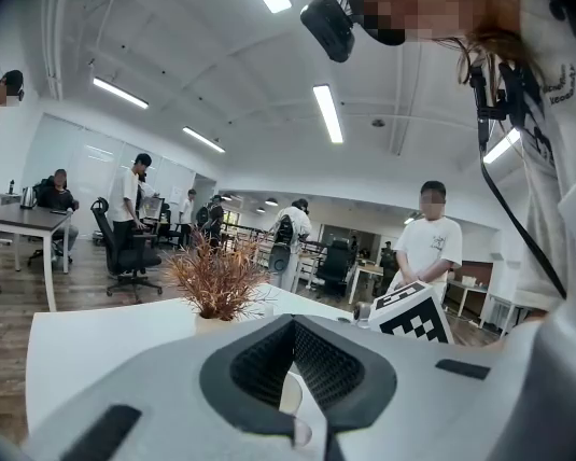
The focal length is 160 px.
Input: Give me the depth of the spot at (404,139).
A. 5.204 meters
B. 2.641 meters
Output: B
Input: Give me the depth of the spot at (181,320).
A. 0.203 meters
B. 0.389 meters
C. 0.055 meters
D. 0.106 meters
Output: B
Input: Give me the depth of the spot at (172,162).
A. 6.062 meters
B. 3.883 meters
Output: B
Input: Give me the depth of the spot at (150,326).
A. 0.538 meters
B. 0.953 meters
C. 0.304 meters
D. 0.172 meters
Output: C
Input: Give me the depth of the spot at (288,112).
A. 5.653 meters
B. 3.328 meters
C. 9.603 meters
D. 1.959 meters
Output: B
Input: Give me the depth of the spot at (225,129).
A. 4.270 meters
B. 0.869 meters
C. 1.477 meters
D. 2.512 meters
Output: A
